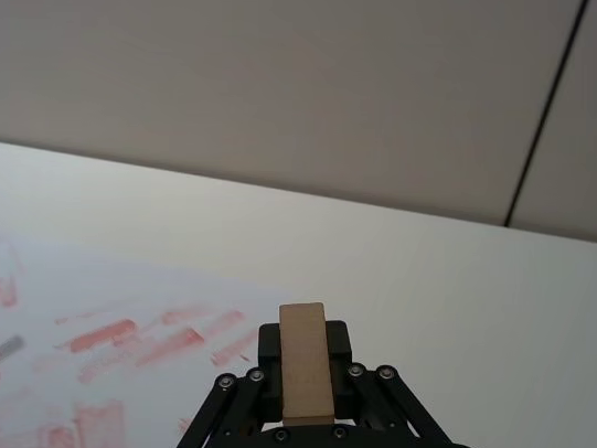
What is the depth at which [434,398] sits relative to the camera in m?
0.27

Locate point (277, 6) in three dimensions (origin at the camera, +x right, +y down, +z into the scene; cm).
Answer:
(-1.8, -18.3, 36.3)

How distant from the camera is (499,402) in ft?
0.88

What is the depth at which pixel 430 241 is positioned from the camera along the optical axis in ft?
1.24

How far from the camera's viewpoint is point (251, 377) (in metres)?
0.14

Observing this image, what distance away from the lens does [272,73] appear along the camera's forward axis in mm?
393

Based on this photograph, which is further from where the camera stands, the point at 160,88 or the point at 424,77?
the point at 160,88

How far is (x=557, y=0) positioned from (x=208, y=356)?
346 mm

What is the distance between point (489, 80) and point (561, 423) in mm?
248

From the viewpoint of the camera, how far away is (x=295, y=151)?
1.396ft

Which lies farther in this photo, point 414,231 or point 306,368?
point 414,231

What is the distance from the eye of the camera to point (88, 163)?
0.45m

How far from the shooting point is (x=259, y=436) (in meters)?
0.11

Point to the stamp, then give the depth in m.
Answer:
(302, 363), 0.148 m

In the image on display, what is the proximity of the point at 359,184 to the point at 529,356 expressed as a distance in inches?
8.15

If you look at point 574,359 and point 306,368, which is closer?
point 306,368

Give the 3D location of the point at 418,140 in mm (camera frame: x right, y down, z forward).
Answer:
(106, -74, 384)

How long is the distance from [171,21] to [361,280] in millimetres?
291
